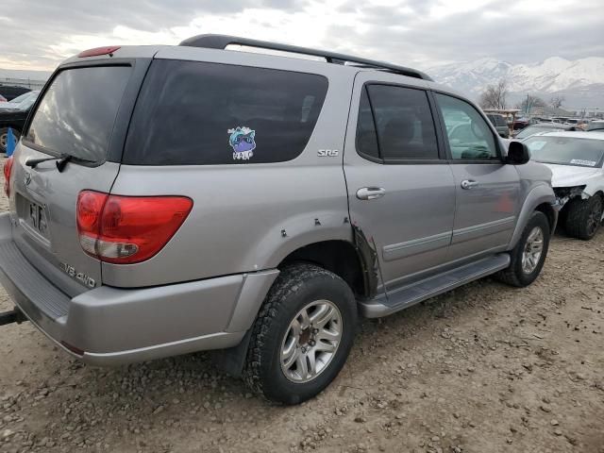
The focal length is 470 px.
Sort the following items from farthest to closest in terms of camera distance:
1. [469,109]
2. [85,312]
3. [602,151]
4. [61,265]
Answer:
[602,151]
[469,109]
[61,265]
[85,312]

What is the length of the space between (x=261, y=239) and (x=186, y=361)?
4.20 ft

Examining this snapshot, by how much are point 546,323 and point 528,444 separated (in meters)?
1.74

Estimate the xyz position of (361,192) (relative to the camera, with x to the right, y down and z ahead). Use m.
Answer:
(0.35, -0.20, 2.72)

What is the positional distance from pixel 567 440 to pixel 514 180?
224 cm

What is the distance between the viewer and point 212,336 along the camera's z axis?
2244mm

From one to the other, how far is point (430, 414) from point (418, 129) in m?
1.85

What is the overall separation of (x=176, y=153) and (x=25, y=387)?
1.79 meters

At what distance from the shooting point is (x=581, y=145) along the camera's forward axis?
24.6 ft

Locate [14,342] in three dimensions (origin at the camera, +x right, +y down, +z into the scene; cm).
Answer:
(-198, 79, 324)

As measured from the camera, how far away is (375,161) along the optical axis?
9.43 ft

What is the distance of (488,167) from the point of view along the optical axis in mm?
3811

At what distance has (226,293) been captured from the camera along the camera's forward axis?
2.20 metres

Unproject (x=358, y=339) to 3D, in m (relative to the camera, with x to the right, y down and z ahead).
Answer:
(0.42, 0.84, 3.49)

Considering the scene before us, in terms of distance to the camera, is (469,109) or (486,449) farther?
(469,109)

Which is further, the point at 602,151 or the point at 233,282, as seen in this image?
the point at 602,151

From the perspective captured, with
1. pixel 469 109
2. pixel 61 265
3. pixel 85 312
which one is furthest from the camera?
pixel 469 109

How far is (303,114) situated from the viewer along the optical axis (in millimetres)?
2559

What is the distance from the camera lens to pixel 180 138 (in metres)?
2.10

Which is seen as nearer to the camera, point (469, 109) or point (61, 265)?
point (61, 265)

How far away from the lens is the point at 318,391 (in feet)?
8.98

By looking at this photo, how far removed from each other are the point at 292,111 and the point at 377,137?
68 cm

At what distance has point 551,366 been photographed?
3.24 metres
